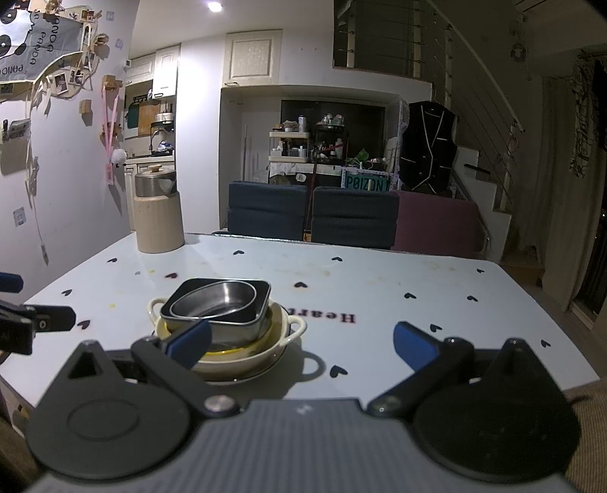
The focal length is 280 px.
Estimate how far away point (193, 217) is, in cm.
239.2
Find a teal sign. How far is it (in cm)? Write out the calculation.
Position in the image: (355, 182)
Opposite edges: (345, 180), (388, 185)
Apparent size = sqrt((388 - 345)^2 + (185 - 180)^2) = 43 px
Real size: about 33.3 cm
Depth = focal length * real size / apparent size = 280 * 33.3 / 43 = 216.8 cm
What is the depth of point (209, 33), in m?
1.676
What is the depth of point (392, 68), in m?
1.683
